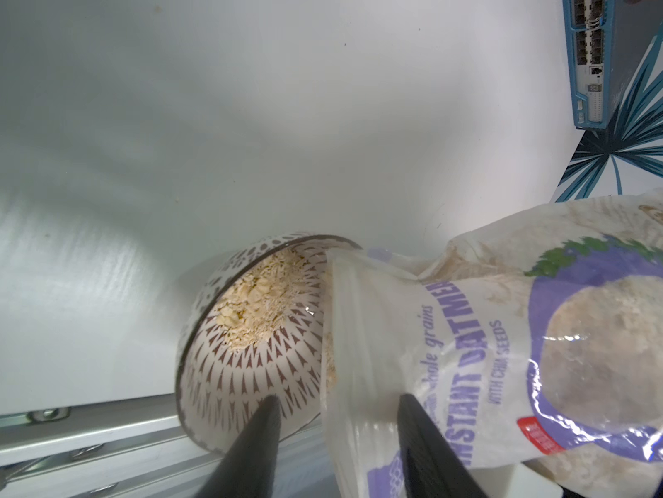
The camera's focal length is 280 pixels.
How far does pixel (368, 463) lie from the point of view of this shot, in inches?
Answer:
3.9 in
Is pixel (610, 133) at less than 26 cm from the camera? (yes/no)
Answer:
No
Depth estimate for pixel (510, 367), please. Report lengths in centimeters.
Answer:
9.8 cm
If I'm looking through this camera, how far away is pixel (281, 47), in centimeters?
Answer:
13.6 cm
